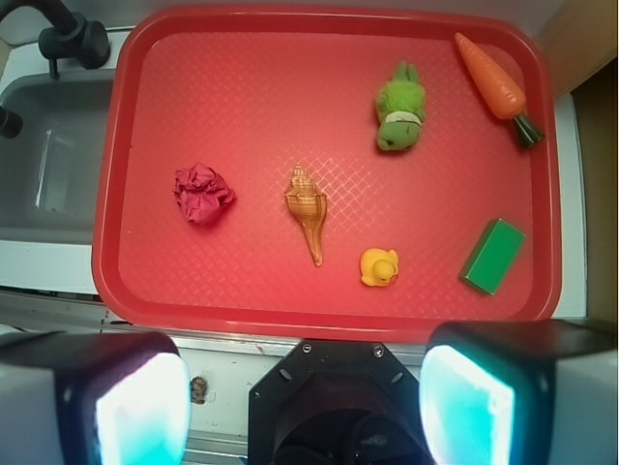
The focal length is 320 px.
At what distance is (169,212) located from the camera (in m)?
0.287

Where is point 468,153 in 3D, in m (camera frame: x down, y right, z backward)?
(-0.077, 0.161, -0.287)

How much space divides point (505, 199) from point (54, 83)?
46.9cm

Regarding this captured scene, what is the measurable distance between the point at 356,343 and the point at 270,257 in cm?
10.2

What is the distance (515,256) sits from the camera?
0.265 m

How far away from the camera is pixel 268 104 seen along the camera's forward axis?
296 millimetres

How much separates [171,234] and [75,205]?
11.2 cm

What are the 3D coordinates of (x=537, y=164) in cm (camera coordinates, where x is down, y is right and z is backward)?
(-6.7, 22.3, -27.7)

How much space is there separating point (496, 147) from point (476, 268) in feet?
0.385

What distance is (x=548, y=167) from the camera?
0.266 metres

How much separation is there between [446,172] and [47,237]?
0.389 m

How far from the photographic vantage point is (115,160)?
283 mm

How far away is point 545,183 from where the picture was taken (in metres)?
0.269

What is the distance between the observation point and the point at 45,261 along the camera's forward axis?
0.299 m

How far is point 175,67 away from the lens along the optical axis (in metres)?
0.302

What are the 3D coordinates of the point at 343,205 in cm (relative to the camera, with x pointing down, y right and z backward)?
(-2.8, 4.4, -28.5)

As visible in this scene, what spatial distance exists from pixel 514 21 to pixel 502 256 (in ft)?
0.740

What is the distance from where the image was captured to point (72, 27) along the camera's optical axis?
0.274 meters
